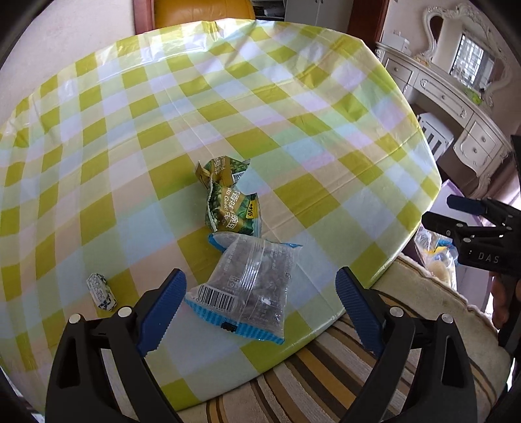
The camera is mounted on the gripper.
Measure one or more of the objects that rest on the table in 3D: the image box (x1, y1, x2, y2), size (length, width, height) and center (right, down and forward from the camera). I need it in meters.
- clear plastic snack bag: [185, 232, 302, 344]; [0.074, 0.070, 0.042]; [-0.013, 0.056, 0.142] m

